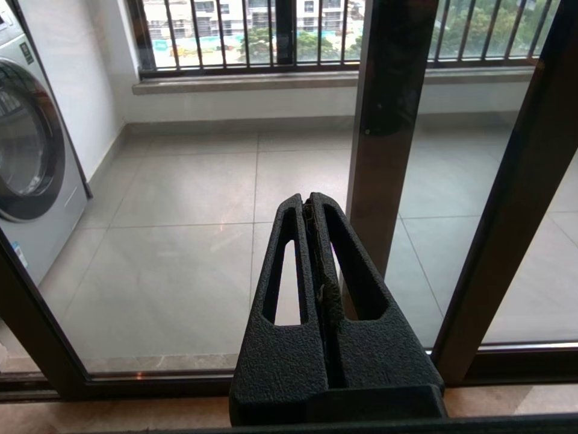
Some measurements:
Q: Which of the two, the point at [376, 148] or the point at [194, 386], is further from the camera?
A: From the camera's viewpoint, the farther of the point at [376, 148] and the point at [194, 386] is the point at [194, 386].
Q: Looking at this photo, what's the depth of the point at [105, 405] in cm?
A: Looking through the camera, the point at [105, 405] is about 96.6 cm away.
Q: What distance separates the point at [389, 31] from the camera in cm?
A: The estimated depth of the point at [389, 31] from the camera is 43.6 cm.
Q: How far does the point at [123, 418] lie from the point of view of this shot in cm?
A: The point at [123, 418] has a depth from the camera of 94.7 cm.
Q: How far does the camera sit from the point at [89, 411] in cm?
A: Judging by eye, the point at [89, 411] is 95.9 cm from the camera.
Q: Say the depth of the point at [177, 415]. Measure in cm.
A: The distance between the lens and the point at [177, 415] is 95.2 cm.
